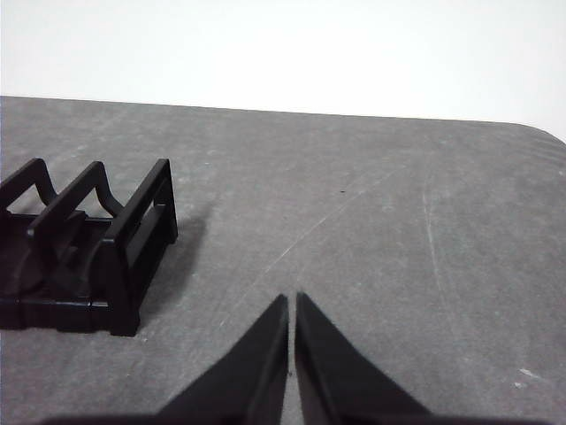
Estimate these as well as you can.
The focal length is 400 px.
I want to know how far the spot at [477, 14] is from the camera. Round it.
About 0.63 metres
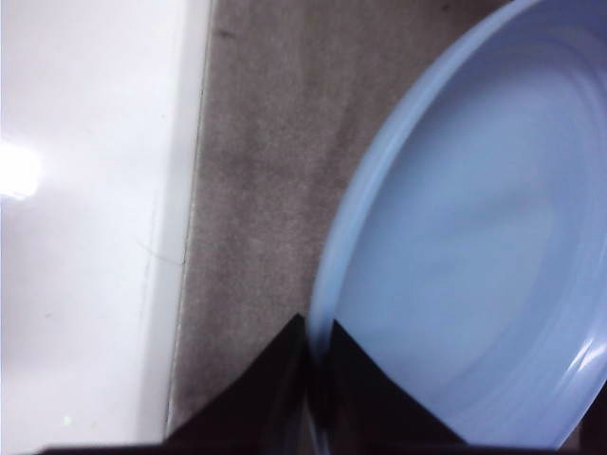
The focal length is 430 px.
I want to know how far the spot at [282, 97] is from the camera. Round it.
About 0.25 metres
